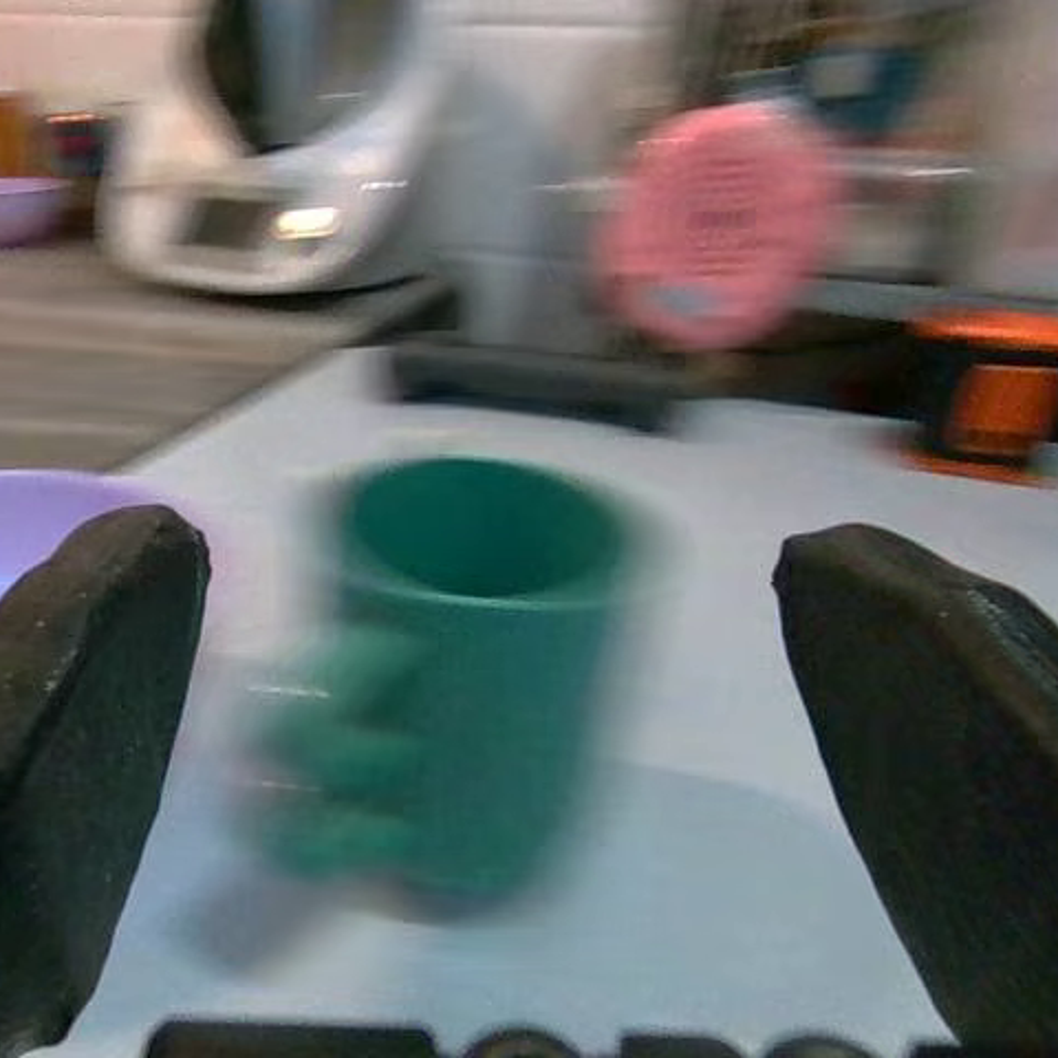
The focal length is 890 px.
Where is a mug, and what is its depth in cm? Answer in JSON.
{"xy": [459, 664], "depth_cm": 18.3}
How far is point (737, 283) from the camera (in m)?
0.581
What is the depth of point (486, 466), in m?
0.246
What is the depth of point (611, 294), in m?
0.607
